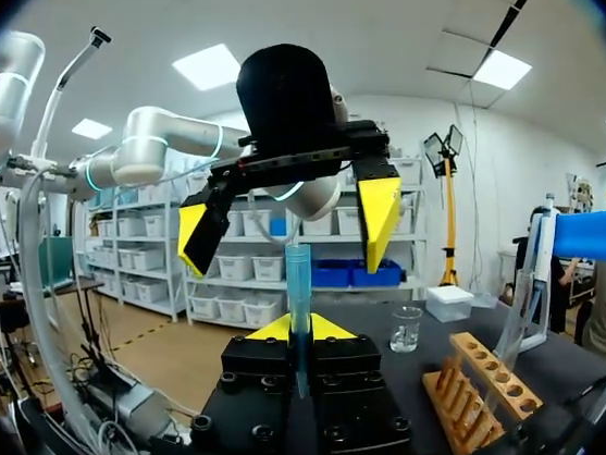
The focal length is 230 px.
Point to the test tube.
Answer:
(298, 289)

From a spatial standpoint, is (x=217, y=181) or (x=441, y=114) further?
(x=441, y=114)

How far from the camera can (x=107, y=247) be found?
9.040 feet

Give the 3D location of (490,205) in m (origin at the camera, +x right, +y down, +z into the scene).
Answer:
(2.250, -0.284, 2.079)

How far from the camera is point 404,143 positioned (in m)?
2.304

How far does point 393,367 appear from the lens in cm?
33.4

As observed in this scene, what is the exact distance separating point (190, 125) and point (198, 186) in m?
1.858

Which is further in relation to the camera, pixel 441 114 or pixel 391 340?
pixel 441 114

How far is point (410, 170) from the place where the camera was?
1.781 meters

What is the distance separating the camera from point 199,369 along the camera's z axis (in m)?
1.342

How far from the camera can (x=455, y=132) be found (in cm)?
144.4

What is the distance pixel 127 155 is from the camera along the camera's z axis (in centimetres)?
38.7

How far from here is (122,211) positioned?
105.64 inches

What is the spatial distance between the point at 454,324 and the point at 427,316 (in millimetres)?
99

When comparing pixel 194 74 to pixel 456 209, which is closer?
pixel 194 74

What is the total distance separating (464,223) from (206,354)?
9.502 feet

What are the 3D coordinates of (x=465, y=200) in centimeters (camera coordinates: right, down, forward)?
(184.0, -31.4, 213.0)

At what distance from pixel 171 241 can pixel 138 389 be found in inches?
74.31
